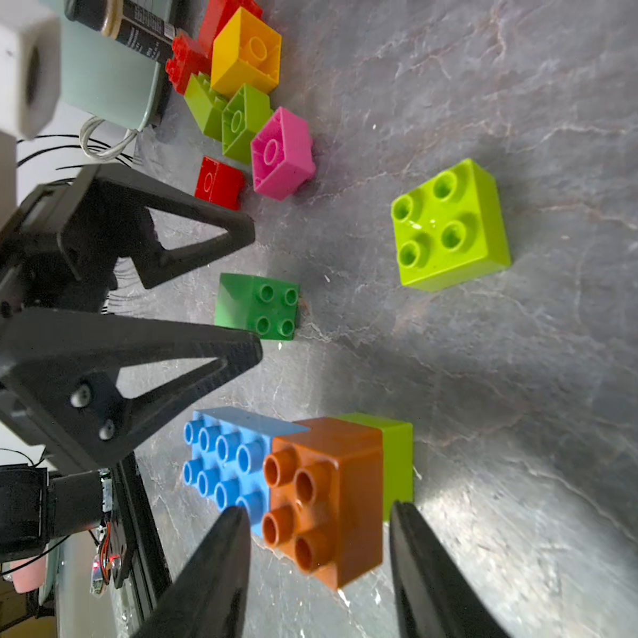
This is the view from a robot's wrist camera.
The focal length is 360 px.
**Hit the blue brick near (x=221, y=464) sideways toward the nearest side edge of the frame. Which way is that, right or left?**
Left

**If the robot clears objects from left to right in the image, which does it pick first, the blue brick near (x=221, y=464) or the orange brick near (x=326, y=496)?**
The blue brick

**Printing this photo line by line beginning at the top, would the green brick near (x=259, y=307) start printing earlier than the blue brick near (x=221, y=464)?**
Yes

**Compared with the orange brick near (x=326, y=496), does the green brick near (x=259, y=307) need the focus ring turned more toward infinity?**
Yes

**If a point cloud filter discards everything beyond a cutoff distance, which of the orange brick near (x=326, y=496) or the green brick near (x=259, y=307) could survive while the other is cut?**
The orange brick

